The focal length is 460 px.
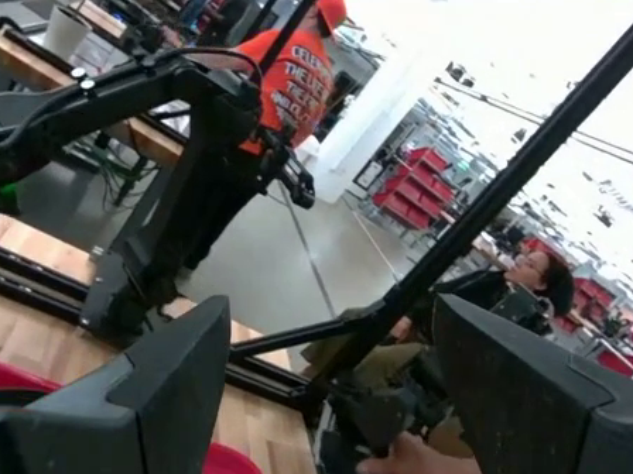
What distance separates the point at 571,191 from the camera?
4.356 meters

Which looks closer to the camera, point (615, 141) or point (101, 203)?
point (101, 203)

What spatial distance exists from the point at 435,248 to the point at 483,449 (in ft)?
2.218

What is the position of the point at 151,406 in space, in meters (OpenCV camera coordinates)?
(-0.022, 0.023, 0.060)

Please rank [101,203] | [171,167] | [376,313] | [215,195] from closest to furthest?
[215,195]
[376,313]
[171,167]
[101,203]

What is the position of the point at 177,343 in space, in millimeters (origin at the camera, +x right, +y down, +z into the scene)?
(-24, 18, 76)

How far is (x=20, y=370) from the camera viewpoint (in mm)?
504

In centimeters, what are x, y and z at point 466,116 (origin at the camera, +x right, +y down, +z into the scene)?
(169.2, -136.4, 523.8)

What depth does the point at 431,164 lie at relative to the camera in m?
5.404

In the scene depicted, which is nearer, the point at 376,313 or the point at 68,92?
the point at 68,92

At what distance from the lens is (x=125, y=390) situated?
0.197 ft

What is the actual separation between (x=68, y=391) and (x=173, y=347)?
18 mm

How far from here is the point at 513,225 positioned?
4562mm

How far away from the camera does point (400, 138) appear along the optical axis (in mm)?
5523

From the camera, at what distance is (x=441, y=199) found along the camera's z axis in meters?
5.411

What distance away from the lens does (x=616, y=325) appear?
161.97 inches

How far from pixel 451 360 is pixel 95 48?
1984 millimetres

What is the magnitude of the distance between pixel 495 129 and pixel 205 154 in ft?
16.818

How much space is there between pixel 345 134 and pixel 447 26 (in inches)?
61.16

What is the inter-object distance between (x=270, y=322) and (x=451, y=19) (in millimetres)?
3863

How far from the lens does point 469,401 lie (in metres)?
0.091

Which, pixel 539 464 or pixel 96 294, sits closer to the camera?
pixel 539 464

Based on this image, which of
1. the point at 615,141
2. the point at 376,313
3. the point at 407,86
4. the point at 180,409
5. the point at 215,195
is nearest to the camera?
the point at 180,409
